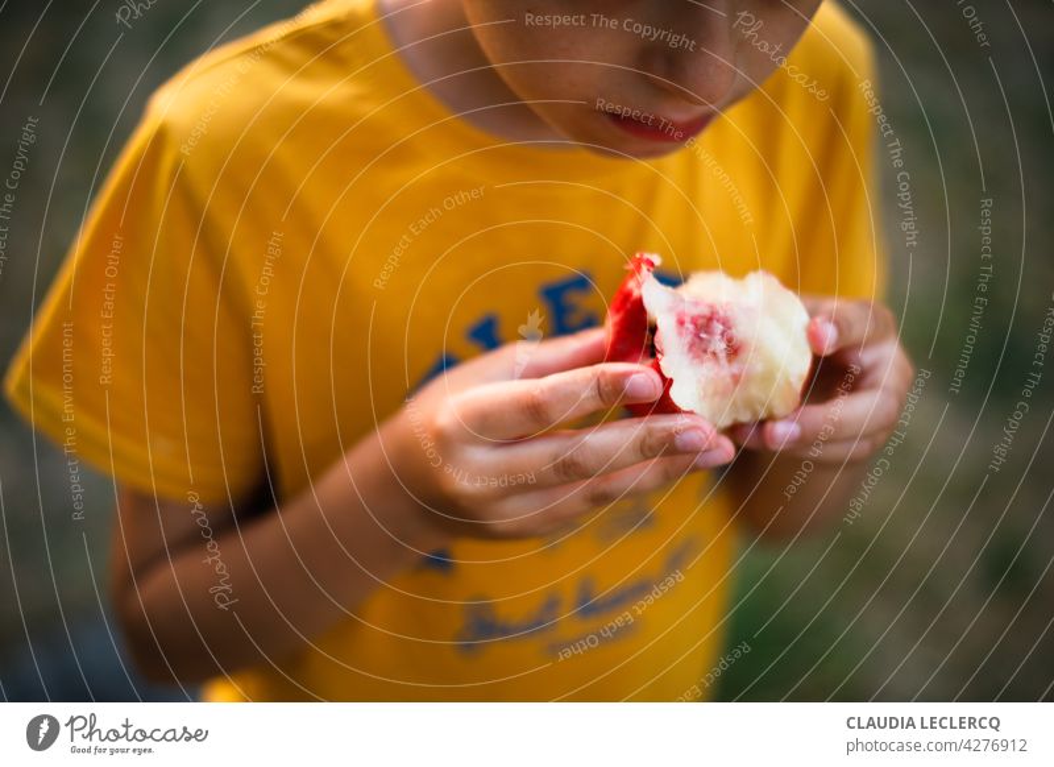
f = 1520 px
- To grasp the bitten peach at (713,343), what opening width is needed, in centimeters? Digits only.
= 6.3
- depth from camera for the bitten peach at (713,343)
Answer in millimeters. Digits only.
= 463
